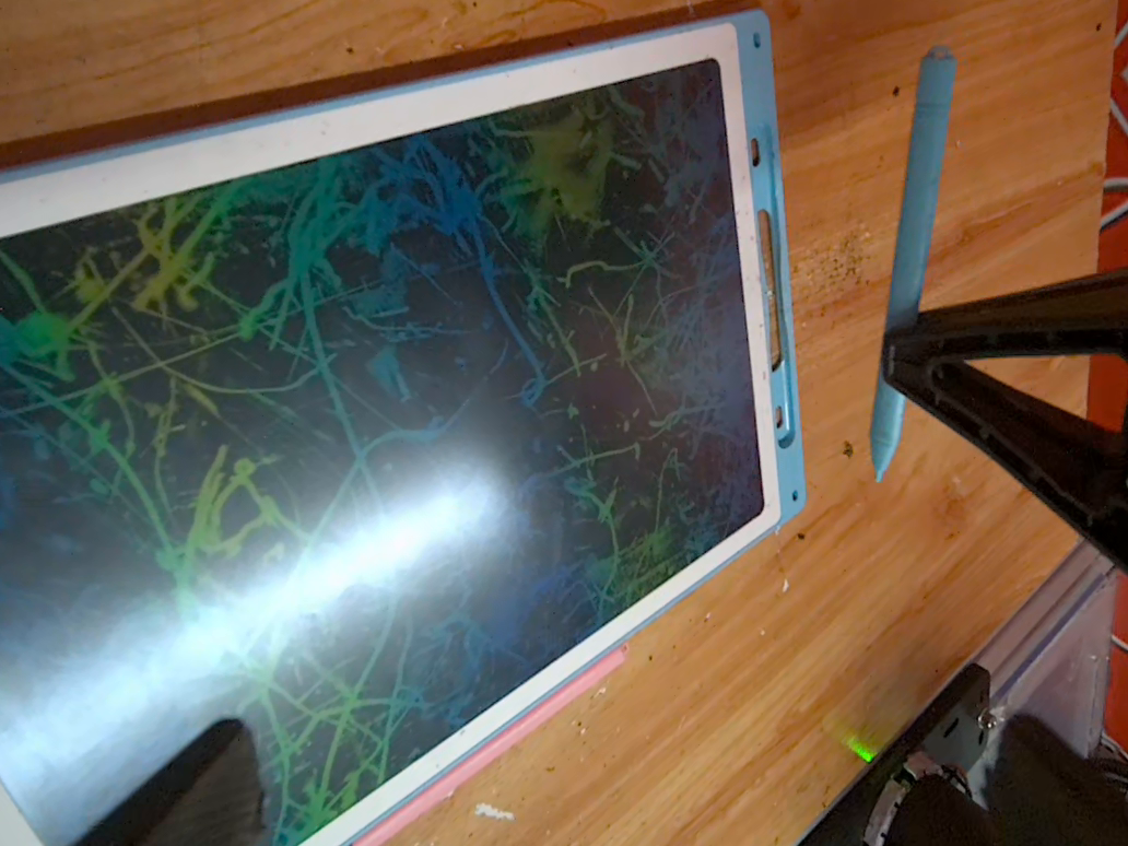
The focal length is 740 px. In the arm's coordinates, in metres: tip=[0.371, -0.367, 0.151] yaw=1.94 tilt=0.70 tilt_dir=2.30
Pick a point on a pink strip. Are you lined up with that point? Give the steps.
Pink strip: at (608, 664)
Spot straight below the gripper: (324, 458)
Gap right in the picture ~ 0.092 m
Gap up in the picture ~ -0.099 m
Picture right, in the arm's axes = (cos(yaw), sin(yaw)) = (cos(1.94), sin(1.94)) = (-0.361, 0.933)
Picture up, in the arm's axes = (-sin(yaw), cos(yaw)) = (-0.933, -0.361)
Move = gap right * picture right + gap up * picture up = 0.092 * (-0.361, 0.933) + (-0.099) * (-0.933, -0.361) = (0.059, 0.122) m
Goal = tip + move = (0.371, -0.367) + (0.059, 0.122) = (0.430, -0.245) m
Distance to move = sqrt(0.059**2 + 0.122**2) = 0.136 m
Lined up (within 0.02 m)? 0.136 >= 0.02, so no
